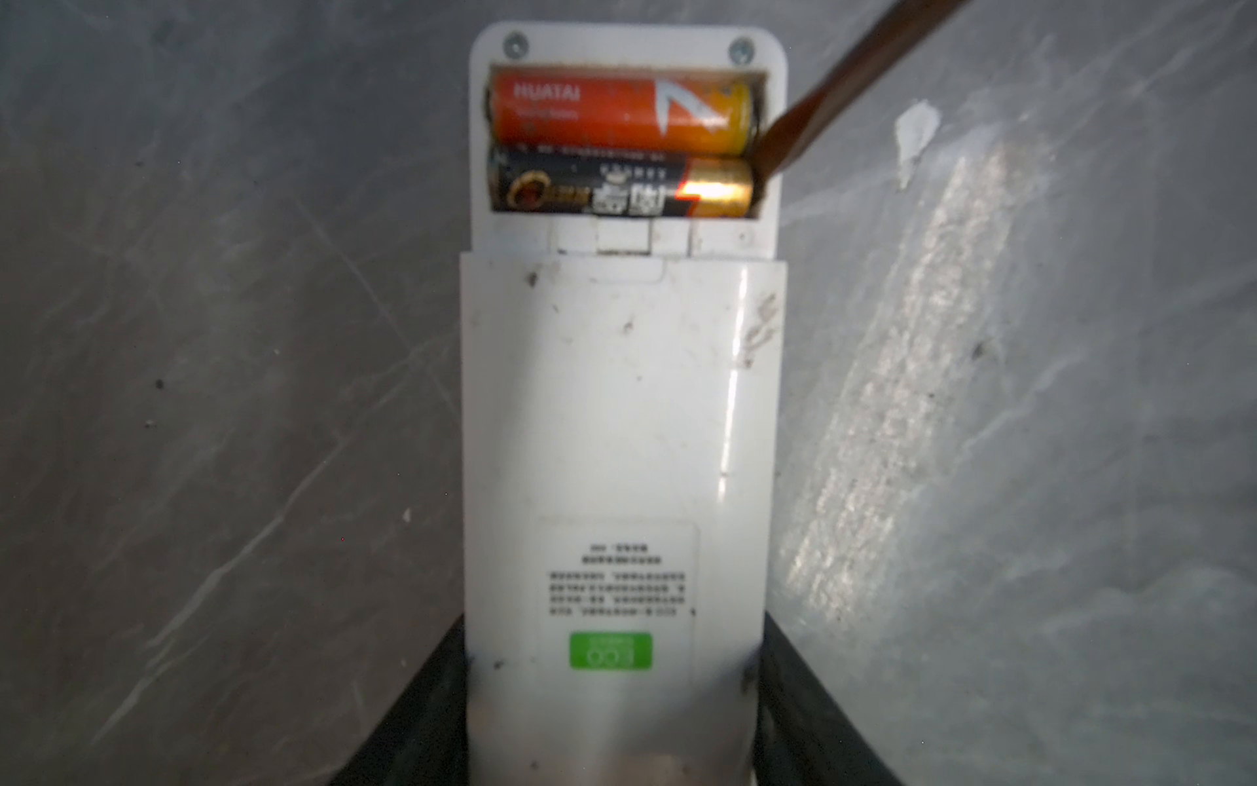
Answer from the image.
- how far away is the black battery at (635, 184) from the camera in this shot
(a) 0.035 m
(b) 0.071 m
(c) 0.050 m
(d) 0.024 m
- (b) 0.071 m
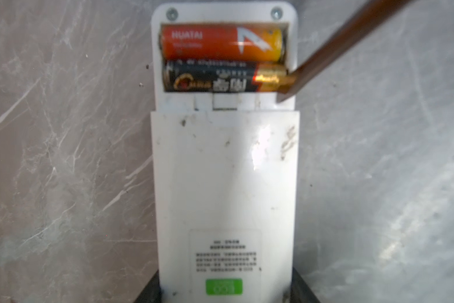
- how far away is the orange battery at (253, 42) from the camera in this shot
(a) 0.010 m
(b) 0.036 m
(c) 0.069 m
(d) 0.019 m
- (c) 0.069 m
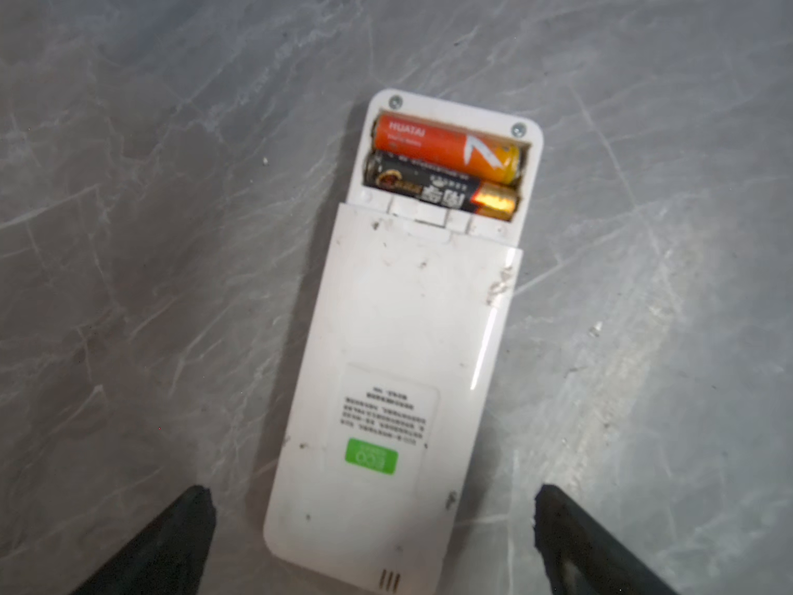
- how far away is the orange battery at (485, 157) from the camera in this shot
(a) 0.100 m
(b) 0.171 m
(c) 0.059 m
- (a) 0.100 m
